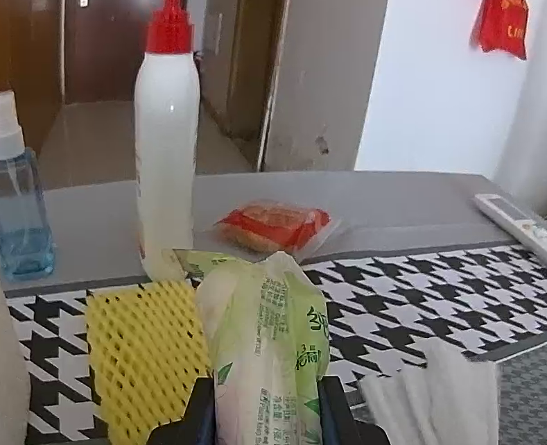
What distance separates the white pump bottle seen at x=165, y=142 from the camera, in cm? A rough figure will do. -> 23 cm
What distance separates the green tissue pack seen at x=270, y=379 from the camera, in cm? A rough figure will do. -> 10 cm
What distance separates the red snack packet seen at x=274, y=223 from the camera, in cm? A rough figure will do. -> 33 cm
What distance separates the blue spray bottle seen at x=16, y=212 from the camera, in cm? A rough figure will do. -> 25 cm
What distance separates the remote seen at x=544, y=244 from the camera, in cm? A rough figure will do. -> 38 cm
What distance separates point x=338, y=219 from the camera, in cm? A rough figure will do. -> 39 cm
